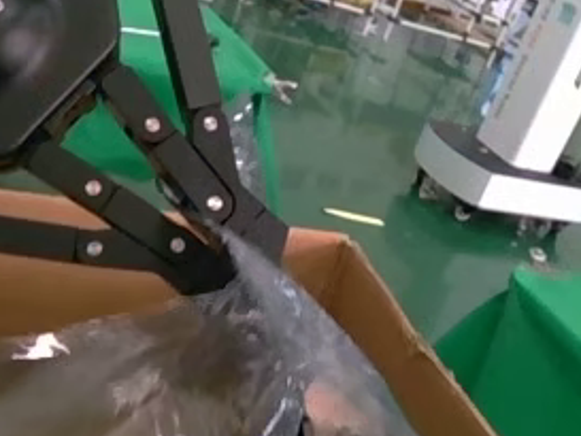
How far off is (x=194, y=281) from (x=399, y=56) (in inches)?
206.07

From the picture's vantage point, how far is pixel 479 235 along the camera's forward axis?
3.187 metres

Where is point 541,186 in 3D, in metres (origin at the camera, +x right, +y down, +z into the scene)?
(0.973, -0.123, 3.223)

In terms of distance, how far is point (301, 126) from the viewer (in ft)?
11.830

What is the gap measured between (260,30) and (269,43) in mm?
210

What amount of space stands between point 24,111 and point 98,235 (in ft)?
0.123

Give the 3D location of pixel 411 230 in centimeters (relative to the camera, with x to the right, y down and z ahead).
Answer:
(43.8, 4.7, 301.3)

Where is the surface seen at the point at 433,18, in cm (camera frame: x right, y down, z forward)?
(98.5, -137.8, 579.7)

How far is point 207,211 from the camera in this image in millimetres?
233

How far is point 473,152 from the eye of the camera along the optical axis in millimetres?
3245

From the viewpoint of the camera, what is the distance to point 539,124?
3.150m

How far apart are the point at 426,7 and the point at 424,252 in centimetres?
329.7

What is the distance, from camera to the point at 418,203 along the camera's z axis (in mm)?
3272

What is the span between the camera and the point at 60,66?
222 millimetres

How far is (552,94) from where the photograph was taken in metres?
3.099

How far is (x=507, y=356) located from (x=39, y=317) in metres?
0.749

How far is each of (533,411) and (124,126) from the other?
3.147 feet

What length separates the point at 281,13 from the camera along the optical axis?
17.416ft
